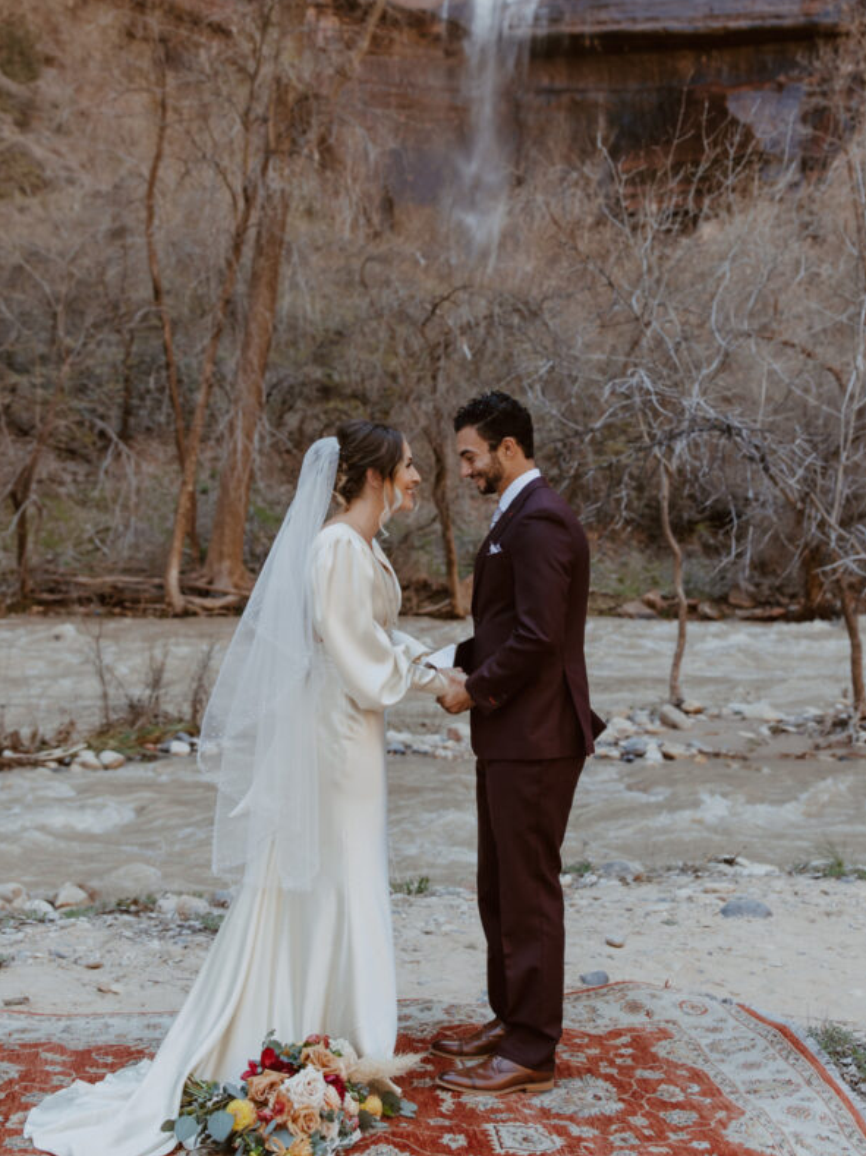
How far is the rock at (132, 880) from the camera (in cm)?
697.3
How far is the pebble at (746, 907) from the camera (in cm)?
599.6
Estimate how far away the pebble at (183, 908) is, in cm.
626.2
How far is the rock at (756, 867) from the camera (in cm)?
710.0
